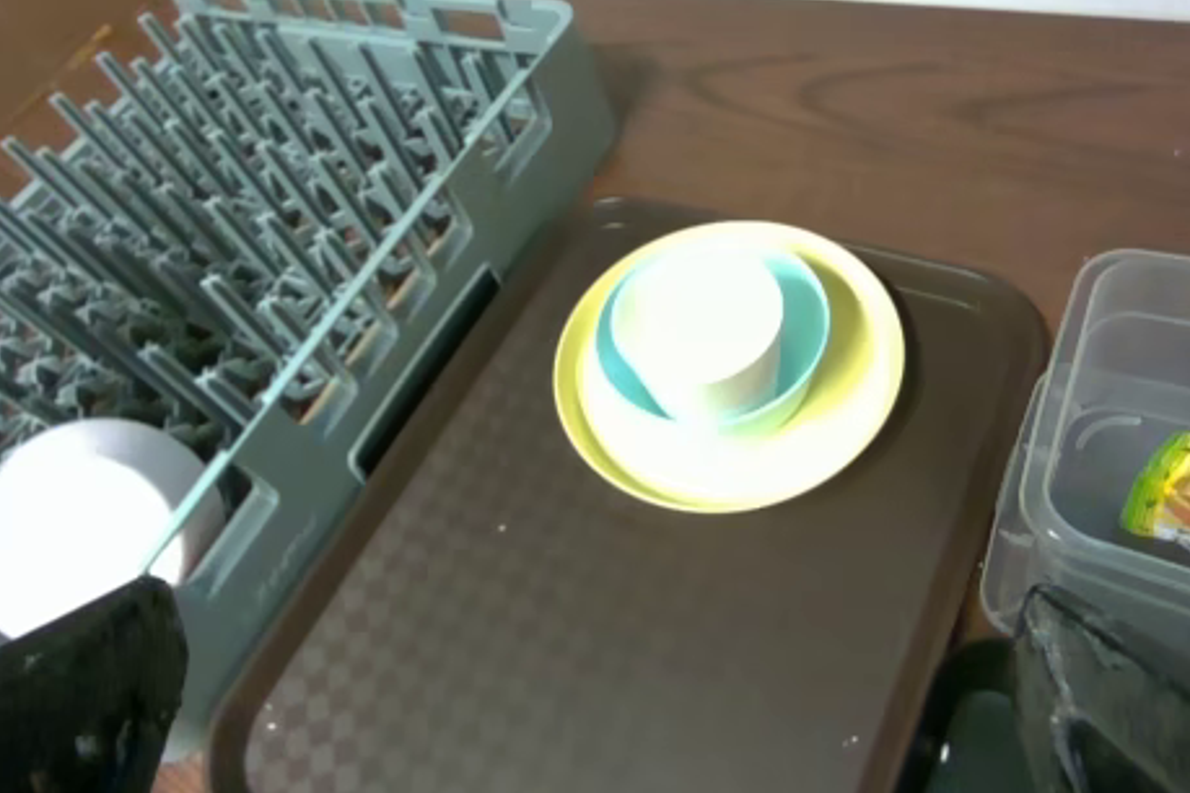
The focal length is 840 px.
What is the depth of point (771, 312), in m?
0.367
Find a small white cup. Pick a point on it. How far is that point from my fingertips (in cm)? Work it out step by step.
Where the fingertips would meet: pixel (584, 657), depth ≈ 9.5 cm
Small white cup: pixel (701, 301), depth ≈ 38.0 cm
Forward = object depth − fingertip depth = 38.0 − 9.5 = 28.5 cm
Right of the fingertips ≈ 5.2 cm
Down from the fingertips ≈ -5.6 cm
Distance = √(forward² + right² + down²) = √(28.5² + 5.2² + (-5.6)²) = 29.5 cm
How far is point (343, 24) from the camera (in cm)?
65.0
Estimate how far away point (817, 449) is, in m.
0.413
